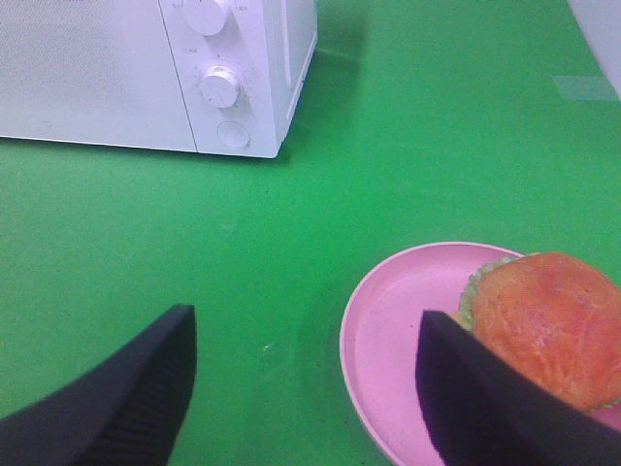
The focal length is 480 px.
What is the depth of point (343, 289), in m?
0.43
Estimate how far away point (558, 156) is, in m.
0.52
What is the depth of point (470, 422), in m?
0.11
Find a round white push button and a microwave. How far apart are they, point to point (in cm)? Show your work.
Round white push button: at (234, 133), depth ≈ 51.2 cm
Microwave: at (201, 77), depth ≈ 46.6 cm
Offset across the image ≈ 5.2 cm
Depth offset = 51.2 - 46.6 = 4.6 cm
Straight-line distance = sqrt(offset across the image^2 + depth offset^2) = sqrt(5.2^2 + 4.6^2) = 6.9 cm
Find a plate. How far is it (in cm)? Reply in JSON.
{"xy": [423, 277], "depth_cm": 42.6}
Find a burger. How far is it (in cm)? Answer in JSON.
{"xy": [544, 310], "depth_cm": 27.7}
